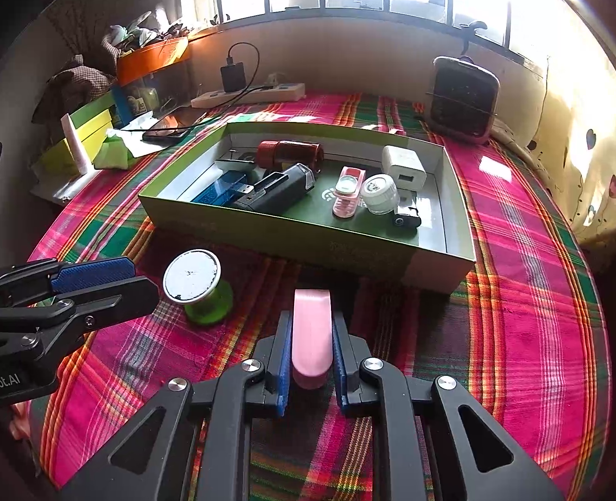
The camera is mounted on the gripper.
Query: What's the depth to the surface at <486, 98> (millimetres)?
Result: 230
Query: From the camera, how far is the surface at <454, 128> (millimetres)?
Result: 293
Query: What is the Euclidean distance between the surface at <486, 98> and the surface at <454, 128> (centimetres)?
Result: 8.0
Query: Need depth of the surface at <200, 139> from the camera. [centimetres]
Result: 30.3
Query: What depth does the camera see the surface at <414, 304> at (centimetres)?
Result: 13.3
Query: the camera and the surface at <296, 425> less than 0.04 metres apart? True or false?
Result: False
